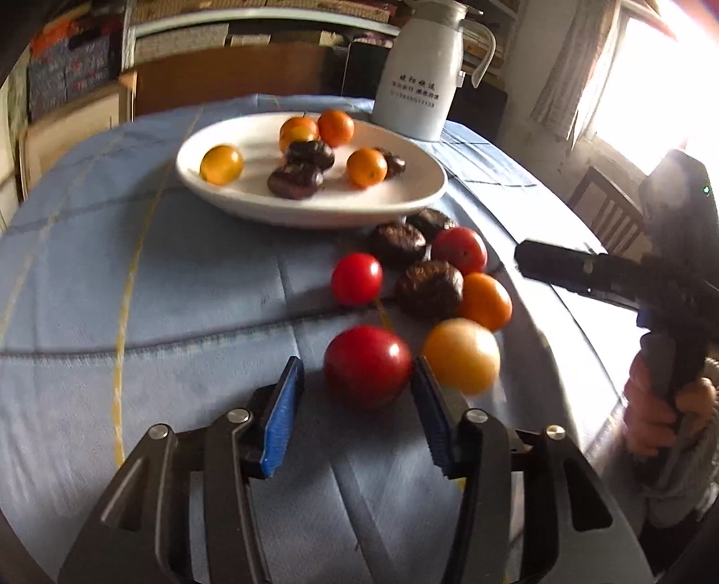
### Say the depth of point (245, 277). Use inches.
Approx. 6.3 in.

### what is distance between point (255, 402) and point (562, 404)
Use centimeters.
Approx. 18.5 cm.

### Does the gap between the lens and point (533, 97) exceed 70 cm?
Yep.

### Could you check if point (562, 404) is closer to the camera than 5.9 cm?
Nope.

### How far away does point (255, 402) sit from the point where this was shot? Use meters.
Approx. 0.085 m.

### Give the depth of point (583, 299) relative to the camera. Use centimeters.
Approx. 22.5 cm.

